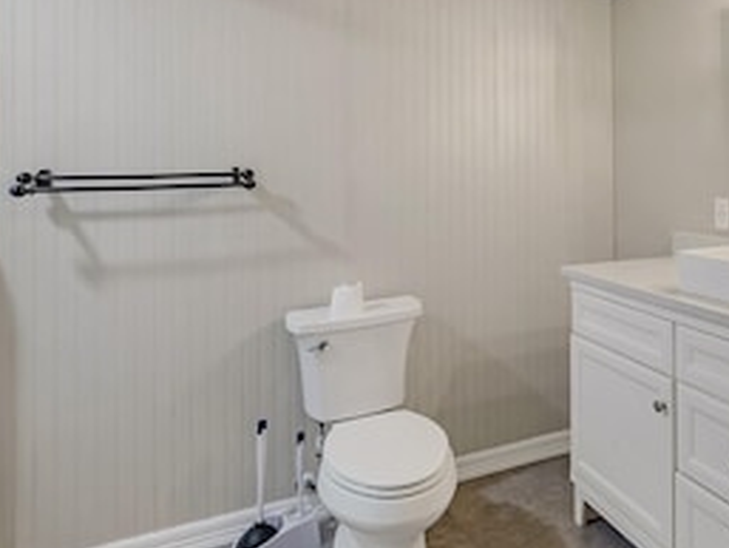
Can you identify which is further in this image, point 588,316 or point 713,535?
point 588,316

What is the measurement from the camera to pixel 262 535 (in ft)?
7.66

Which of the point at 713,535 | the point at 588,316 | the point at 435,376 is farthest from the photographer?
the point at 435,376

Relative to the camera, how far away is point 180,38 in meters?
2.31

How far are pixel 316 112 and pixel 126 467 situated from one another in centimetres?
130

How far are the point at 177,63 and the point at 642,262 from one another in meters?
1.69

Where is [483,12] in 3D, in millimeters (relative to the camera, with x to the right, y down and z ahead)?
(490, -1019, 2613)

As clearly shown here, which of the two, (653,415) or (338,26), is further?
(338,26)

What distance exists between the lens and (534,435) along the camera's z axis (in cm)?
284

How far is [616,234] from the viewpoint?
2871 millimetres

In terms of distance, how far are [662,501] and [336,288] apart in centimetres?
128

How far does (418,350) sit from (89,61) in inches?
55.9

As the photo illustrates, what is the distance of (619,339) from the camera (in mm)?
1967

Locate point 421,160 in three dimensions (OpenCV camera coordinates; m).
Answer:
(0.24, -0.43, 2.57)

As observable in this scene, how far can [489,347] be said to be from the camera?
8.97 ft

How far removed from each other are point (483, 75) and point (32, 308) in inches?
66.9

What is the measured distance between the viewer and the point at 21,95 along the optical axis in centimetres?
223

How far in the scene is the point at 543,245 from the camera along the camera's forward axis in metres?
2.78

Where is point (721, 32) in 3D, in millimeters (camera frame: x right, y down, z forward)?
(1268, -856, 2182)

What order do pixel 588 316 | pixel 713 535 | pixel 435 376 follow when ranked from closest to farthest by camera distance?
pixel 713 535 → pixel 588 316 → pixel 435 376

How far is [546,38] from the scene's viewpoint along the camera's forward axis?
2.72 m

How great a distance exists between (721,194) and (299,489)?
1824mm
